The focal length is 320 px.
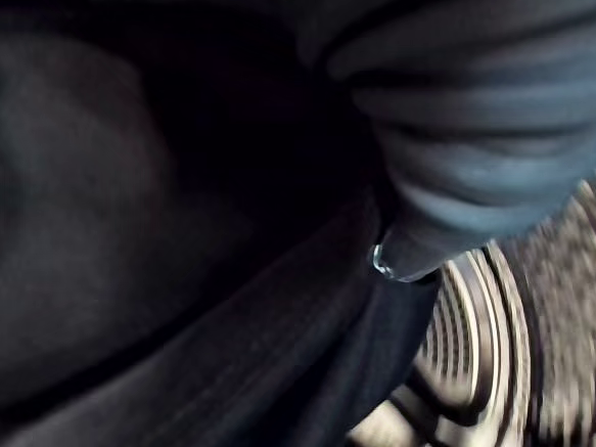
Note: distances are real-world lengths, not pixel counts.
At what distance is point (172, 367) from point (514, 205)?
73mm

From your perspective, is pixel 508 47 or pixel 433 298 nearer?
pixel 508 47

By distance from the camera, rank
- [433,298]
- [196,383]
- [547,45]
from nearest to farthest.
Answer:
[547,45] → [196,383] → [433,298]

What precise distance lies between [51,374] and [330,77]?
8.5cm

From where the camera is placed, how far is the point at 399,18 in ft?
0.155

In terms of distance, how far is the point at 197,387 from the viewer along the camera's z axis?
0.203 feet

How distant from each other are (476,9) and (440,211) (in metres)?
0.034

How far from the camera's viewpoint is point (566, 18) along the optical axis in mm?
39

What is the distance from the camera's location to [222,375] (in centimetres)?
6.4

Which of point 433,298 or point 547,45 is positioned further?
point 433,298

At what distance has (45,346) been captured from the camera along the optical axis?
0.073 m

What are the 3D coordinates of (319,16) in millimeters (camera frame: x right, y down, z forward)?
(4, -35, 56)

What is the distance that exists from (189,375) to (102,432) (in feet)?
0.054

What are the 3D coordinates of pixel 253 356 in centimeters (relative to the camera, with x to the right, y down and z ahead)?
(-0.9, 2.8, 6.6)

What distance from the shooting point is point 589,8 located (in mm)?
38

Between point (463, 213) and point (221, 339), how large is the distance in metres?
0.056

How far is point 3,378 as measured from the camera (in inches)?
2.60

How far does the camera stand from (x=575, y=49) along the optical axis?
4.1 centimetres

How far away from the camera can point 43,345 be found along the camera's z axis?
0.073 meters

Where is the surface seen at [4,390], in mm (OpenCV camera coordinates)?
(-60, 34, 65)

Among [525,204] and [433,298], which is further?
[433,298]

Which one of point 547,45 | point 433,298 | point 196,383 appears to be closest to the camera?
point 547,45
